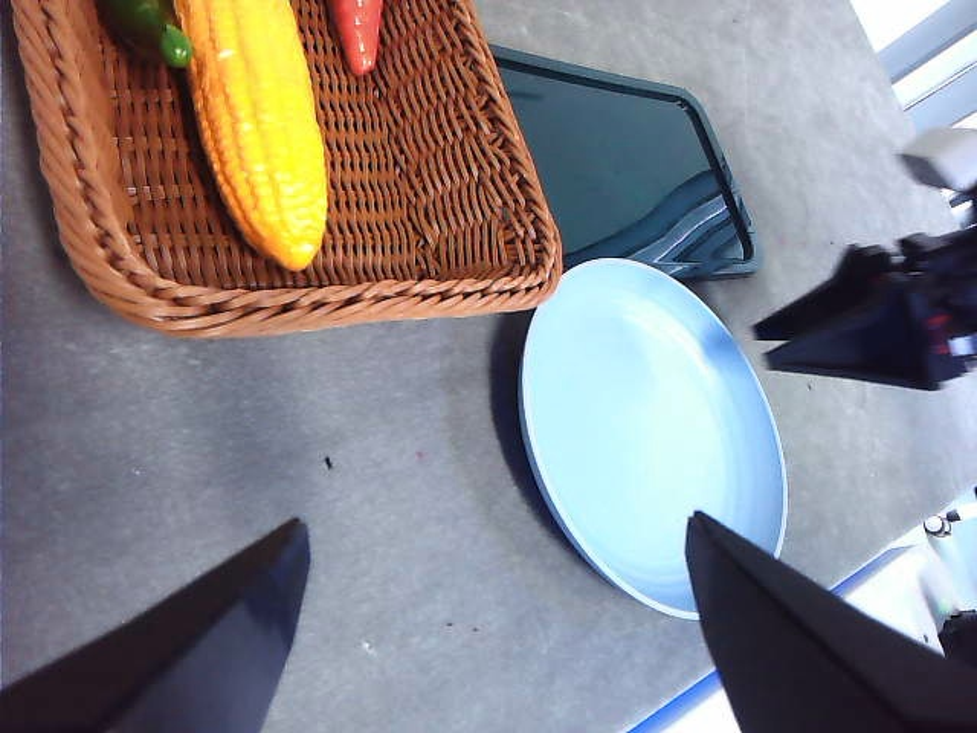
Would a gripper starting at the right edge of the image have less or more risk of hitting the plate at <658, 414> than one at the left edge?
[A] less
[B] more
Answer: B
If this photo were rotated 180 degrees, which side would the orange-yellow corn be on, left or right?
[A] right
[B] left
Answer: A
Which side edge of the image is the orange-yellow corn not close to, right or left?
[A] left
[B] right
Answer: B
